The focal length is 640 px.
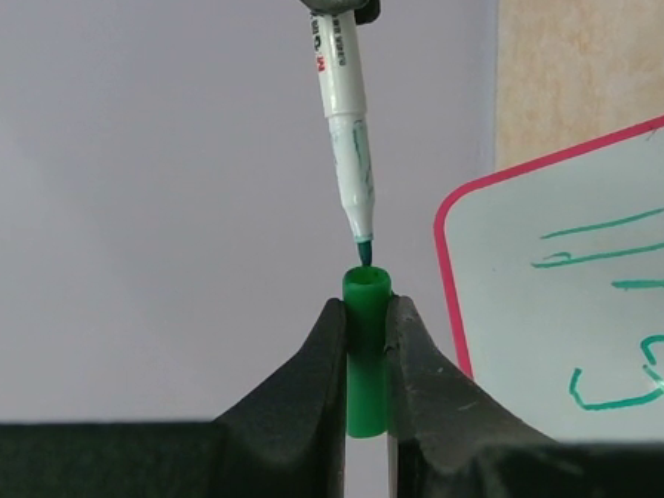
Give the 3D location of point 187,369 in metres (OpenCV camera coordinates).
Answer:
(-0.153, 0.128, 0.695)

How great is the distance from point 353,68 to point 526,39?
2.163 feet

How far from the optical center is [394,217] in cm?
77.0

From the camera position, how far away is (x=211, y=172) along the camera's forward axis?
71.8 centimetres

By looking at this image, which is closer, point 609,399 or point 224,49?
point 609,399

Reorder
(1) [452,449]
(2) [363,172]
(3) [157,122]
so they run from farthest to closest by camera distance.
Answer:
1. (3) [157,122]
2. (2) [363,172]
3. (1) [452,449]

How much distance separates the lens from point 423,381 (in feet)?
0.303

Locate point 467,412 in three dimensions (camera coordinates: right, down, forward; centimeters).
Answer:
(1.7, 2.1, 8.0)

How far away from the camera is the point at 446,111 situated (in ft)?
2.626

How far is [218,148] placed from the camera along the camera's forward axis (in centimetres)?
72.2

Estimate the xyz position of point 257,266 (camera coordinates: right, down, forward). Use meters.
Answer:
(-0.082, 0.019, 0.723)

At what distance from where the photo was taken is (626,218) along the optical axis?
0.969 ft

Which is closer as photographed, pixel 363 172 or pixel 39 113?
pixel 363 172

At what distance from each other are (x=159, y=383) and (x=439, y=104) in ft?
1.526

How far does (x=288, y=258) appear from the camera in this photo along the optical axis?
0.733m

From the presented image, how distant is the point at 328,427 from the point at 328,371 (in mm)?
18

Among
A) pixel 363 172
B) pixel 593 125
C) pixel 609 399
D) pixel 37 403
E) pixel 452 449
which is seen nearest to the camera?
pixel 452 449

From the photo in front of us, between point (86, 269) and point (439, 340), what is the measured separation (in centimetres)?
40.2

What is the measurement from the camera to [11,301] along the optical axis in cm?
65.5

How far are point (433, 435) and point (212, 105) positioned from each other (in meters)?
0.691

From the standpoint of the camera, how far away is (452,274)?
32.6 centimetres

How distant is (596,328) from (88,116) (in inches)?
22.90

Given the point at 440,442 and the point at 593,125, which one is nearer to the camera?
the point at 440,442
